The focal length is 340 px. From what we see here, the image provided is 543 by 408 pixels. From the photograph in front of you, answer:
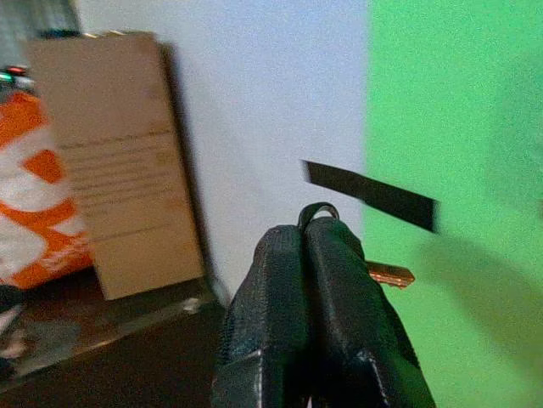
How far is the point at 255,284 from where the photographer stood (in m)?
0.068

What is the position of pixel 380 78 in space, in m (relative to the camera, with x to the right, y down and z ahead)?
(0.050, -0.056, 0.157)

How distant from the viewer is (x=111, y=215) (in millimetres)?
528

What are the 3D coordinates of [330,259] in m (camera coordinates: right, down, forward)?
(0.013, 0.012, 0.073)

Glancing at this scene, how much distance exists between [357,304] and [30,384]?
1.946 ft

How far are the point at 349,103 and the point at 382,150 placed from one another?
0.033m

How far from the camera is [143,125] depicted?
50.1cm

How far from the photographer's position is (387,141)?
0.532ft

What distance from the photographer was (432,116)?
135mm

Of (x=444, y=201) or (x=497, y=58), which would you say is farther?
(x=444, y=201)

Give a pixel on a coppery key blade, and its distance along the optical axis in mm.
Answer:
(391, 274), 126 mm

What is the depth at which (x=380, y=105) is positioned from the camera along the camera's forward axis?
16.1 cm

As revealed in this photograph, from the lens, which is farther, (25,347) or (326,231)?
(25,347)

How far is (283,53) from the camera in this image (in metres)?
0.231

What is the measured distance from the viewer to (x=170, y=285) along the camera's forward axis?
0.604m

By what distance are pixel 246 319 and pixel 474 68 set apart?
112 millimetres

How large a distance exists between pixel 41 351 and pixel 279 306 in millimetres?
589

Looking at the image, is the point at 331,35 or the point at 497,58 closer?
the point at 497,58
